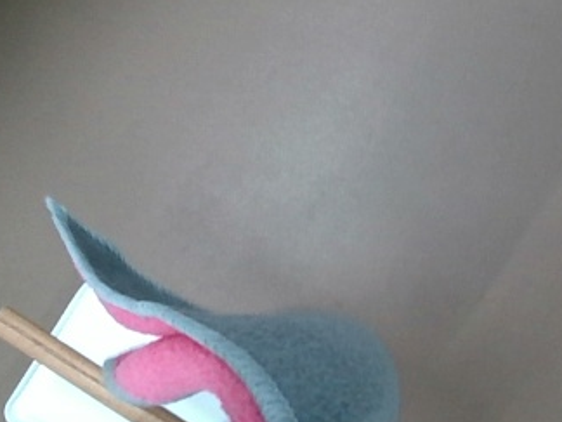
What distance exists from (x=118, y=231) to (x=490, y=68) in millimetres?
277

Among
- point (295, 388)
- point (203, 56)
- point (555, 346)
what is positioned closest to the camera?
point (295, 388)

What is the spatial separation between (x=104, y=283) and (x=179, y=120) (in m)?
0.30

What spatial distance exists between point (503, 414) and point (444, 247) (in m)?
0.11

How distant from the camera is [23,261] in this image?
46.9 cm

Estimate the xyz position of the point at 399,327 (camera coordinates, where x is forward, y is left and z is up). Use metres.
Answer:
(0.445, -0.079, -0.076)

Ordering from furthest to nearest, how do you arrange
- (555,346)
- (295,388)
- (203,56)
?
(203,56)
(555,346)
(295,388)

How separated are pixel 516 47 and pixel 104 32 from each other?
288 millimetres

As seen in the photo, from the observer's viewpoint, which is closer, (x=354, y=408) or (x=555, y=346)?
(x=354, y=408)

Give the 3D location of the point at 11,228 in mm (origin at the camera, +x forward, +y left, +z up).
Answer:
(471, 184, -11)

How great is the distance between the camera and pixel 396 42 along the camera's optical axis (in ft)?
1.50

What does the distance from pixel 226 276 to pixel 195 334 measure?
314 millimetres

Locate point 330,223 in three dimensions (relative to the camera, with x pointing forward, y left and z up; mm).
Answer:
(453, -34, -8)

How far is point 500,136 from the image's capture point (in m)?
0.45

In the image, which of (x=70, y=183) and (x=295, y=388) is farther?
(x=70, y=183)

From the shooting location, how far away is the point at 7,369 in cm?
46.5

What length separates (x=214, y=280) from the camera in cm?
45.7

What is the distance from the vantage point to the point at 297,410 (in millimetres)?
129

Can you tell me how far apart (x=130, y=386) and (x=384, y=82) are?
1.072 ft

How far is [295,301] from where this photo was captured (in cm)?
45.2

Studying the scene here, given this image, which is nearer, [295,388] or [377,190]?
[295,388]

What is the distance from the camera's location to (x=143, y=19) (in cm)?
47.4

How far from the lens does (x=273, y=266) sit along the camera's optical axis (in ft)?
1.49
